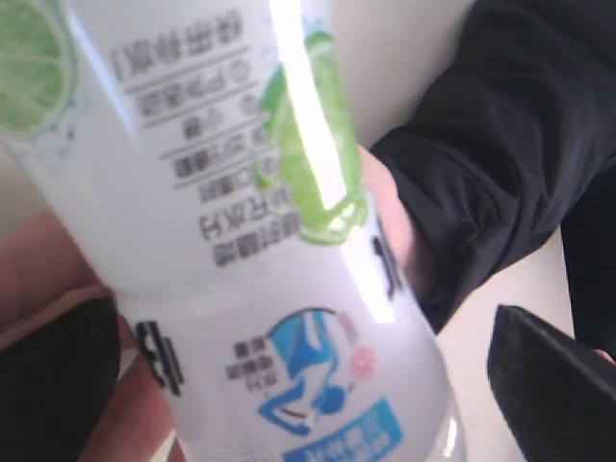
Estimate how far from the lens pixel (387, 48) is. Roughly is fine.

~340mm

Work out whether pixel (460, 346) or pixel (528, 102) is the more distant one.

pixel (460, 346)

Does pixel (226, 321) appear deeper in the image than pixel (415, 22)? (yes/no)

no

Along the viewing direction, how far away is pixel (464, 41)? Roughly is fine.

~401mm

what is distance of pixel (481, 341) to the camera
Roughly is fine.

~422mm

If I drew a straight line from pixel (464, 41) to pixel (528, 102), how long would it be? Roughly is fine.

~128mm

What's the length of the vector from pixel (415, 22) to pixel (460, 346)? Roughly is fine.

~263mm

